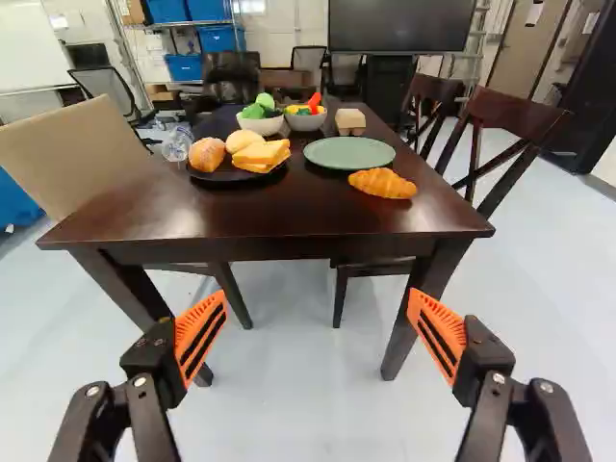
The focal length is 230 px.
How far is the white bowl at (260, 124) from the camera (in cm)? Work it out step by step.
Actual size ≈ 13.9 cm
Edges: (238, 124), (281, 125)
Apparent size = √((281 − 238)² + (125 − 124)²) = 43 px
Distance = focal length × actual size / apparent size = 230 × 13.9 / 43 = 74.3 cm
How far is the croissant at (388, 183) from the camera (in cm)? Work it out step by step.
Actual size ≈ 13.5 cm
Edges: (351, 175), (415, 190)
Apparent size = √((415 − 351)² + (190 − 175)²) = 66 px
Distance = focal length × actual size / apparent size = 230 × 13.5 / 66 = 47.0 cm
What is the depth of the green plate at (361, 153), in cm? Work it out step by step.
Actual size ≈ 25.0 cm
Edges: (304, 153), (395, 153)
Apparent size = 395 − 304 = 91 px
Distance = focal length × actual size / apparent size = 230 × 25.0 / 91 = 63.2 cm
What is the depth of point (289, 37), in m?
3.31
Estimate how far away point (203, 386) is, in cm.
82.8
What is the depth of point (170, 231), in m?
0.39
